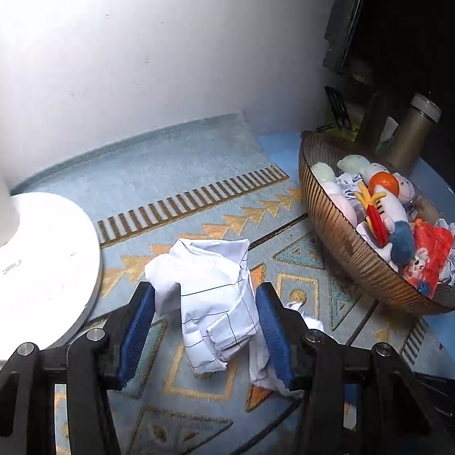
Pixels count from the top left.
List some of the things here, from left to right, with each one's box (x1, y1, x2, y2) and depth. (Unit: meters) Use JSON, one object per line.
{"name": "red plush toy", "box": [354, 182, 389, 248], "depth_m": 0.172}
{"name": "orange ball", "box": [368, 172, 400, 197], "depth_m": 0.208}

